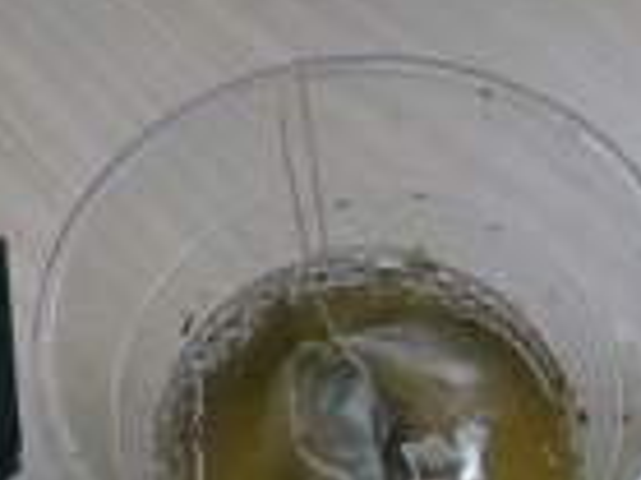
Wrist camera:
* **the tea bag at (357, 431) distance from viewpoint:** 14.3 centimetres
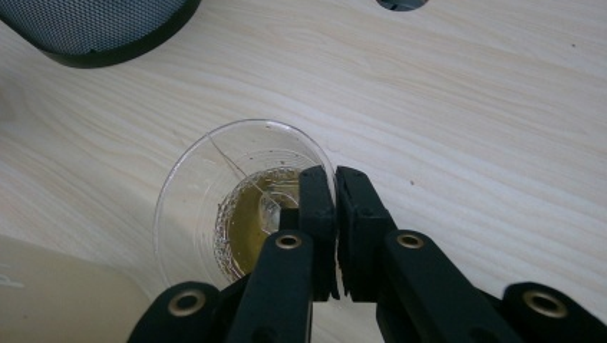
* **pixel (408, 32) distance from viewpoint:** 26.5 centimetres
